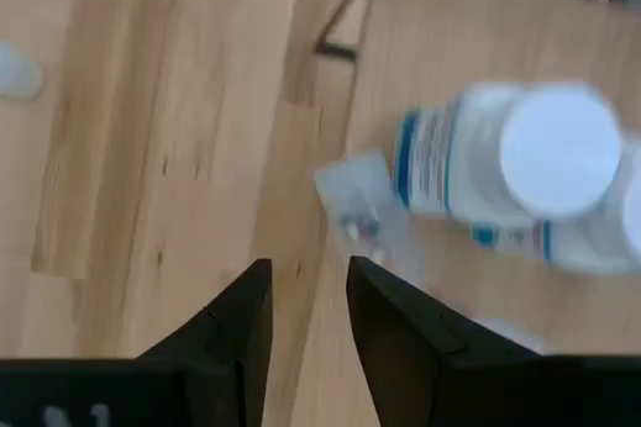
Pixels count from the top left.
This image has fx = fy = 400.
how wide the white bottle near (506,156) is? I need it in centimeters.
4.7cm
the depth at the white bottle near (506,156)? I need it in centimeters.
11.4cm
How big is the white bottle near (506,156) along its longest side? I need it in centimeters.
8.0cm
